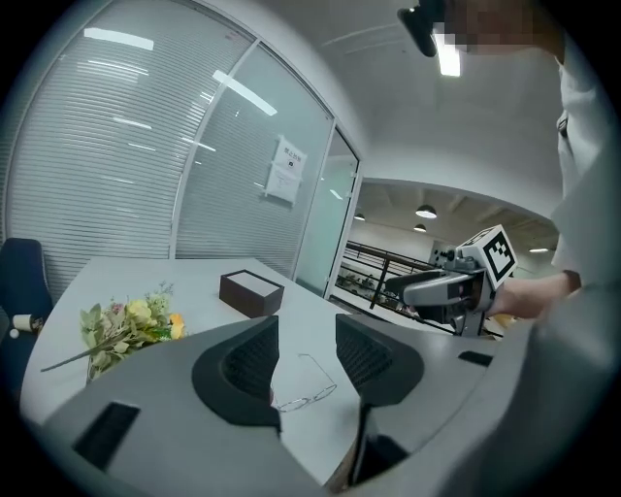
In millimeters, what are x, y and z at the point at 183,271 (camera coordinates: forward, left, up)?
(566, 592, -120)

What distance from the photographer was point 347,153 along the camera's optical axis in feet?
6.486

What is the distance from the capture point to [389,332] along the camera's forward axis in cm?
6.1

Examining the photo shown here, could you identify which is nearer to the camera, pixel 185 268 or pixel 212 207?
pixel 185 268

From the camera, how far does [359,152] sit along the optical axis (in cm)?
205.7

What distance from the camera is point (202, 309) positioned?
1.291ft

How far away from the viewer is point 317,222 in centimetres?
179.6

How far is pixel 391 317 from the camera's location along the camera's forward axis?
1.948 m

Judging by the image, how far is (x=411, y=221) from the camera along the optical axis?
13.182 ft

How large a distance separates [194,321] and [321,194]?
66.53 inches

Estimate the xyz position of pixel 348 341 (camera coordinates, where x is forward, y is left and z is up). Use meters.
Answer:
(0.081, -0.025, -0.060)

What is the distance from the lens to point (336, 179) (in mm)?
1891

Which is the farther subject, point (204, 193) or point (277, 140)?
point (277, 140)

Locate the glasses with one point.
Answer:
(324, 392)

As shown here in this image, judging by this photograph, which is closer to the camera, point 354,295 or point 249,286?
point 249,286

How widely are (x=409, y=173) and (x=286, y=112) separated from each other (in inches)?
81.07

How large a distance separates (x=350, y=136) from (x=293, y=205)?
1458 mm

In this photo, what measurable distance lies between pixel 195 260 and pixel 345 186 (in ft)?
7.028
